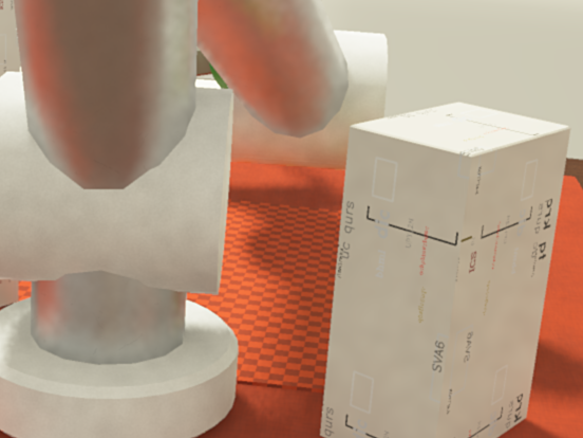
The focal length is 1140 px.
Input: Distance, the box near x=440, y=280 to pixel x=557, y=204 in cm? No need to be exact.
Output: Around 10 centimeters.
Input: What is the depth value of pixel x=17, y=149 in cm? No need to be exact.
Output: Around 50 centimeters.
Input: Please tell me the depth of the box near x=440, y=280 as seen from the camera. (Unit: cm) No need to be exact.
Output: Around 50 centimeters.
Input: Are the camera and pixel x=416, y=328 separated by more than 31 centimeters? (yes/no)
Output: Yes.
